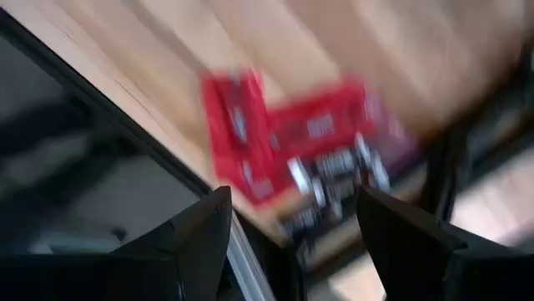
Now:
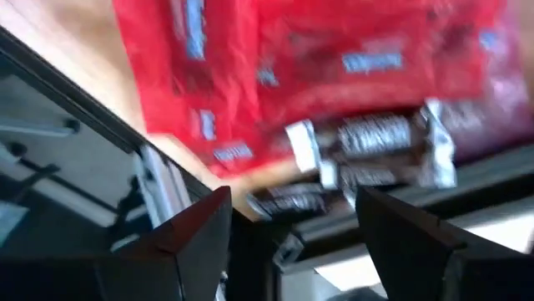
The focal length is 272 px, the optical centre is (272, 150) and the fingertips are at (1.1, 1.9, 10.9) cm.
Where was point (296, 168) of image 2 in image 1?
[299, 194]
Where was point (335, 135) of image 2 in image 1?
[313, 164]
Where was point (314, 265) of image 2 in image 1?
[327, 274]
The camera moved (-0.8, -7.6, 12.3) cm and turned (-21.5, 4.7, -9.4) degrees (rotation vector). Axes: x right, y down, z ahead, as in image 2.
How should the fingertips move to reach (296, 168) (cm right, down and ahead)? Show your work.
In image 1: (299, 194)
Lens distortion: small
Without the rotation = (299, 194) rotated by (21.5, -4.7, 9.4) degrees = (277, 93)
Parallax in y = 93 - 168 = -75 px
Pixels from centre = 93 - 150 = -57 px
Depth = (focal length * move down - pixels from centre * move ahead) / parallax = (272 * (-7.6) - (-57) * 12.3) / (-75) = (-2067.2 - (-701.1)) / (-75) = -1366.1 / (-75) = 18.2 cm
Right of the camera = (x - centre x) * depth / focal length = (296 - 272) * 18.2 / 272 = 1.6 cm
Down from the camera = (y - centre y) * depth / focal length = (168 - 150) * 18.2 / 272 = 1.2 cm
Offset = (right, down, depth) - fingertips = (1.6, 1.2, 18.2) - (1.1, 1.9, 10.9) = (0.5, -0.7, 7.3) cm
Between the fingers? no
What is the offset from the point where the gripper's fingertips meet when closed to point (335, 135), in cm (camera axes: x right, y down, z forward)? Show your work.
In image 1: (313, 164)
Lens distortion: small
Without the rotation = (313, 164) rotated by (21.5, -4.7, 9.4) degrees = (297, 65)
Parallax in y = 65 - 135 = -70 px
Pixels from centre = 65 - 150 = -85 px
Depth = (focal length * move down - pixels from centre * move ahead) / parallax = (272 * (-7.6) - (-85) * 12.3) / (-70) = (-2067.2 - (-1045.5)) / (-70) = -1021.7 / (-70) = 14.6 cm
Right of the camera = (x - centre x) * depth / focal length = (335 - 272) * 14.6 / 272 = 3.4 cm
Down from the camera = (y - centre y) * depth / focal length = (135 - 150) * 14.6 / 272 = -0.8 cm
Offset = (right, down, depth) - fingertips = (3.4, -0.8, 14.6) - (1.1, 1.9, 10.9) = (2.3, -2.7, 3.7) cm
Between the fingers? no
